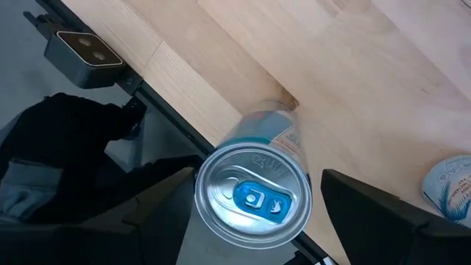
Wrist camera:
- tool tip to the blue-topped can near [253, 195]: 1 centimeter
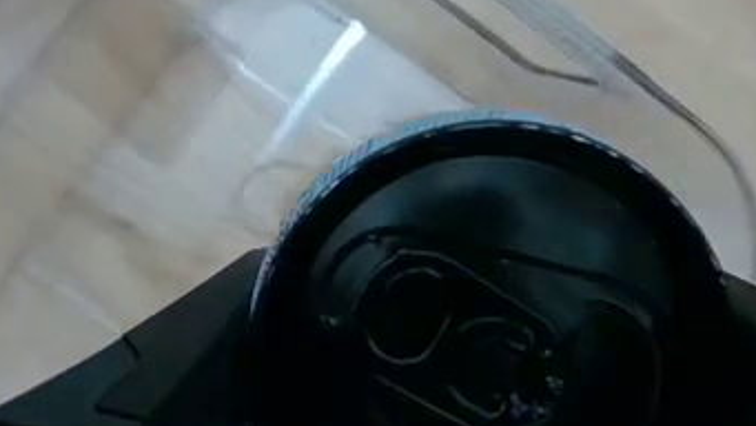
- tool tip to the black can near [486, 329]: 3 centimeters
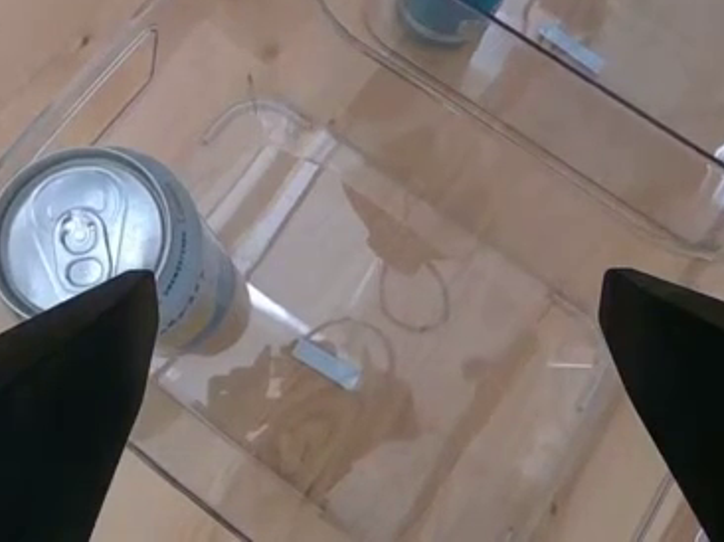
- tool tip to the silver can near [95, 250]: 11 centimeters
